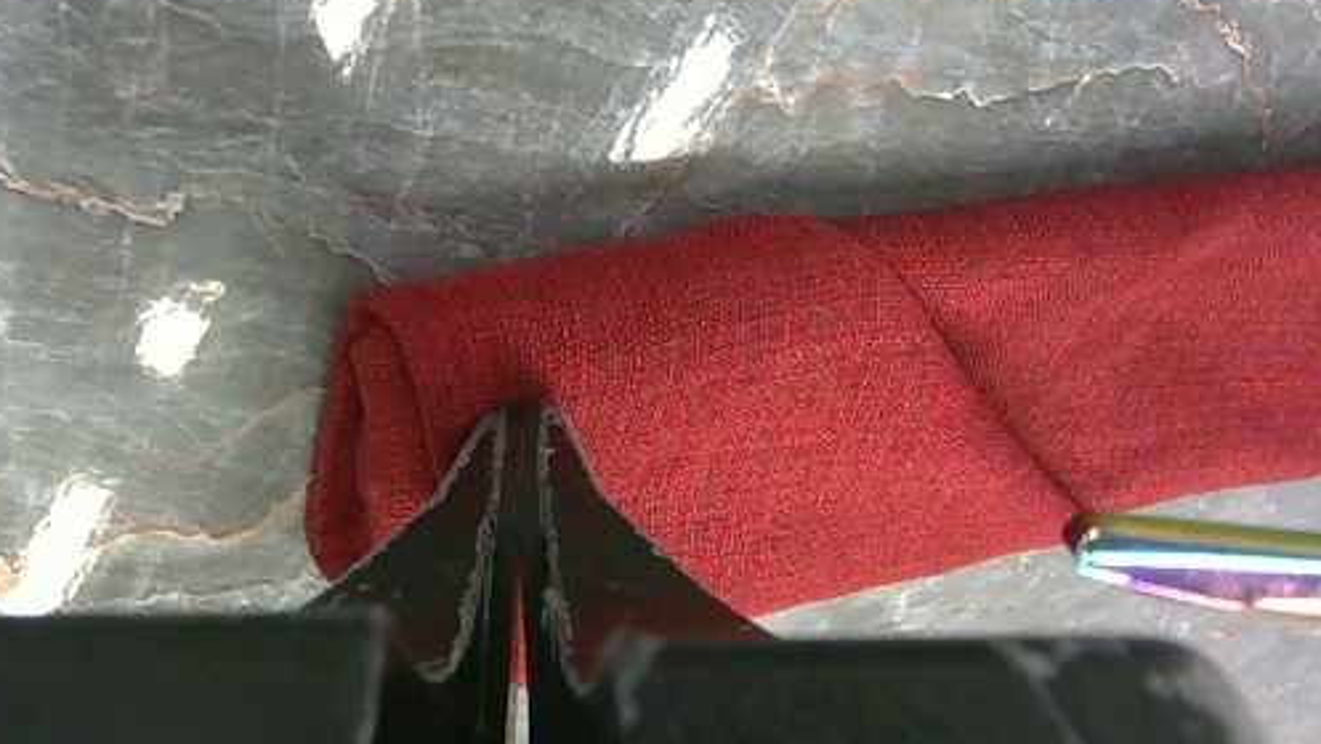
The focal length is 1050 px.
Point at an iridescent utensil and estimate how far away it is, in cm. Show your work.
Position in the image: (1205, 564)
Edges: (1219, 607), (1226, 525)
Size in pixels = sqrt((1226 - 1219)^2 + (607 - 525)^2) = 82 px
Physical size ≈ 1.5 cm
Distance = focal length * physical size / size in pixels = 1050 * 1.5 / 82 = 19.2 cm
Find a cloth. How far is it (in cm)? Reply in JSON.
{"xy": [881, 399], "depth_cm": 17.2}
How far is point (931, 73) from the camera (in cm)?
17.3
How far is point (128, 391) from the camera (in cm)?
14.8
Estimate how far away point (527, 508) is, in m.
0.109
